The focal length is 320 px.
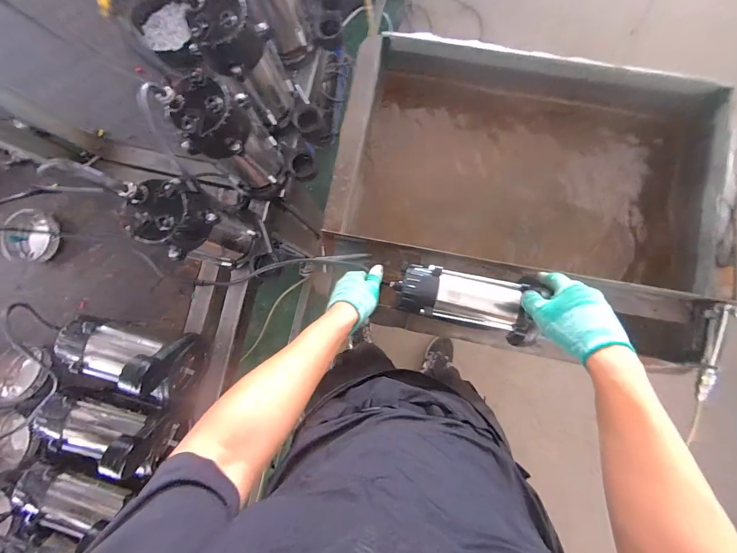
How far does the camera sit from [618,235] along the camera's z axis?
702 millimetres

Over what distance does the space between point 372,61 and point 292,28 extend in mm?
161

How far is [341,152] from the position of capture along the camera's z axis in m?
0.64

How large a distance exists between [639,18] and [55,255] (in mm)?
2176

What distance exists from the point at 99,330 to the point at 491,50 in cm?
90.6

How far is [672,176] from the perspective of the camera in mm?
691

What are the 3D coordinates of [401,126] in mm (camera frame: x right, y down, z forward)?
(75, -342, 738)

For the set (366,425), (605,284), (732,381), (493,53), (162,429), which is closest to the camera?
(366,425)

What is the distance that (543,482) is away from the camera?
1303 mm

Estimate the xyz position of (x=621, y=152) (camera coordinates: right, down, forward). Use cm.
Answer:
(54.6, -26.9, 69.9)

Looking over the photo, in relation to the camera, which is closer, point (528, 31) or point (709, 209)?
point (709, 209)

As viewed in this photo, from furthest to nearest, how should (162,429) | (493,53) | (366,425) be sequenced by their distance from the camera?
1. (493,53)
2. (162,429)
3. (366,425)

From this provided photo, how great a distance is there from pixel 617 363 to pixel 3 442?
103.0 centimetres

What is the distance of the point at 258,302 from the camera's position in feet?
4.76

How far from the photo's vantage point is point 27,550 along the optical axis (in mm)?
528

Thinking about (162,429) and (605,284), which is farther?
(605,284)

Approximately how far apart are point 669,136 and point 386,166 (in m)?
0.59

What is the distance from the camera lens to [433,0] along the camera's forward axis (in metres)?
1.36

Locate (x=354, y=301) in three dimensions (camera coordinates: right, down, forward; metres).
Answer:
(-0.021, 0.038, 0.500)

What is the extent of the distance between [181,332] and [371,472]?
0.51 m

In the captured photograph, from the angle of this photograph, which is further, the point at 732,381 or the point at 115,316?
the point at 732,381

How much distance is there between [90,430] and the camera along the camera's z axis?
0.59 metres

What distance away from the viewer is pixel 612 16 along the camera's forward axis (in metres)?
1.41
